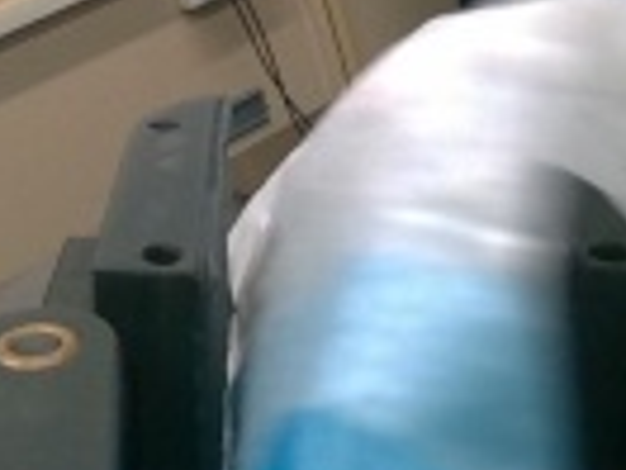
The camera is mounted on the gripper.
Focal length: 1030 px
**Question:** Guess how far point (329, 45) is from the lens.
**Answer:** 1.76 m

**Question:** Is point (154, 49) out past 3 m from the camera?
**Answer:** no

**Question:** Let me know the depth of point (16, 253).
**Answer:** 1.54 m

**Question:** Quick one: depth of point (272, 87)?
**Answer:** 1.72 m

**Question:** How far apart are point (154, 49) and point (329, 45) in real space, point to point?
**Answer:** 0.33 m

